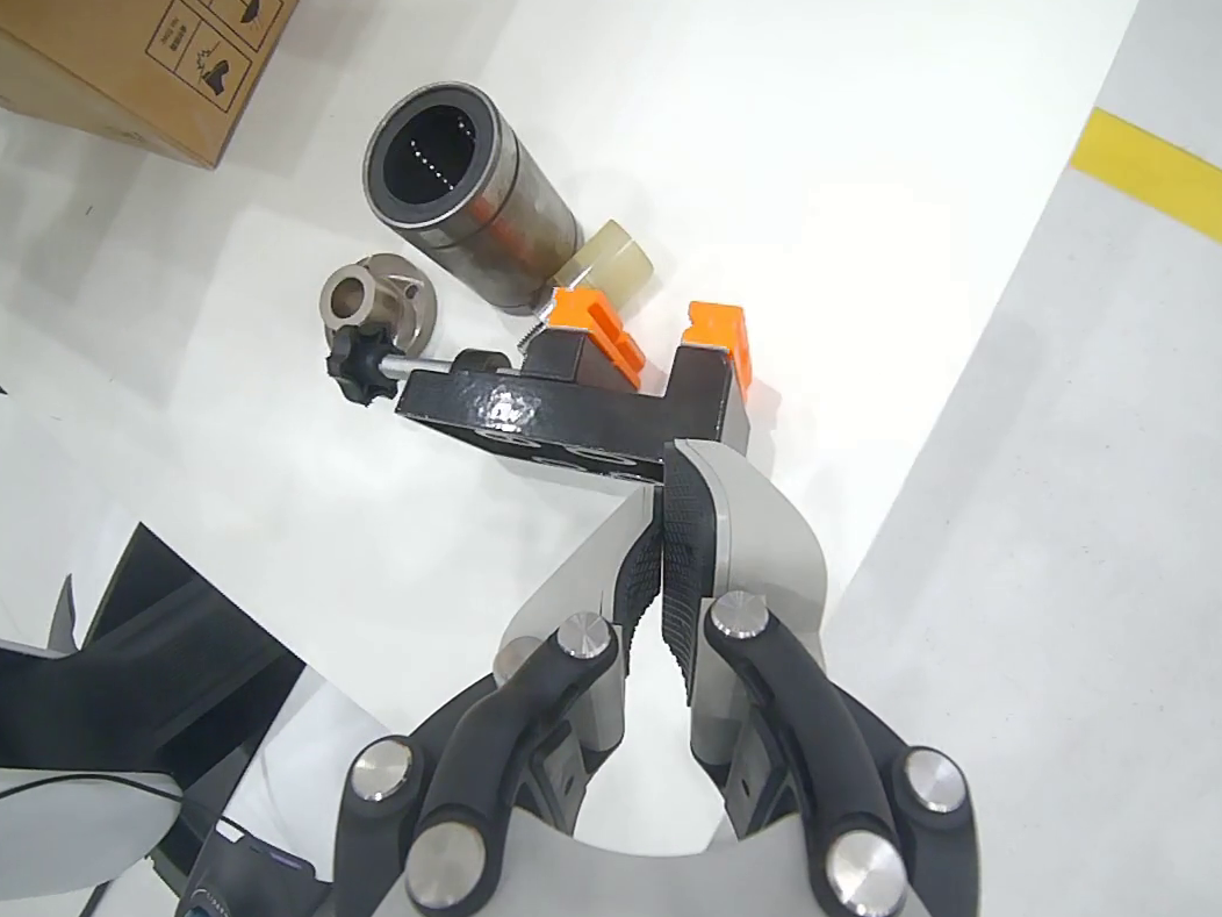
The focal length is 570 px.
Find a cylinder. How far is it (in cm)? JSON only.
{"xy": [475, 185], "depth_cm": 16.9}
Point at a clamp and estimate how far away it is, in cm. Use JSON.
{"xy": [577, 406], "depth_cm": 16.2}
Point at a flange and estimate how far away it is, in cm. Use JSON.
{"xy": [376, 302], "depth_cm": 23.0}
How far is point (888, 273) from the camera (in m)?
0.208
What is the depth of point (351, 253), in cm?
27.0
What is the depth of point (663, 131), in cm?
23.7
